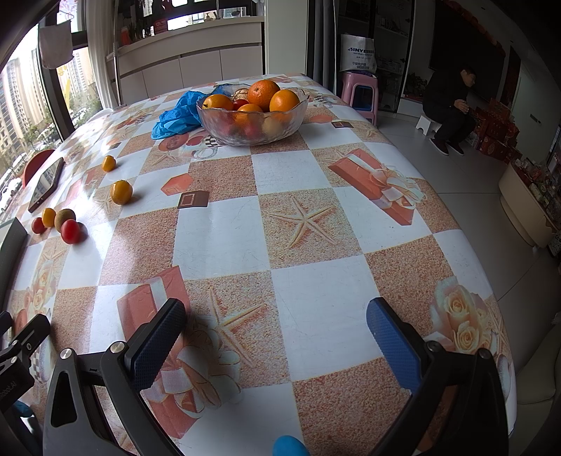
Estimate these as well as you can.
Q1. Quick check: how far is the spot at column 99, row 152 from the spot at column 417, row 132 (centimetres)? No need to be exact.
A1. 234

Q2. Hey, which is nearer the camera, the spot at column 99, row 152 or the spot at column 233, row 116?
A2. spot at column 233, row 116

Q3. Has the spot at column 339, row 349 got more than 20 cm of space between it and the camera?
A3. no

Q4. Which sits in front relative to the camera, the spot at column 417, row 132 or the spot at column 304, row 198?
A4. spot at column 304, row 198

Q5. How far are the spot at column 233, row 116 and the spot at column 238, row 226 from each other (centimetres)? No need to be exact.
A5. 11

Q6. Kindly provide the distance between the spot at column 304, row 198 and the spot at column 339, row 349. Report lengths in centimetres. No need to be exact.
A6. 11

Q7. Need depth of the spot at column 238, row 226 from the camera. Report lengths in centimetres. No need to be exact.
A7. 15

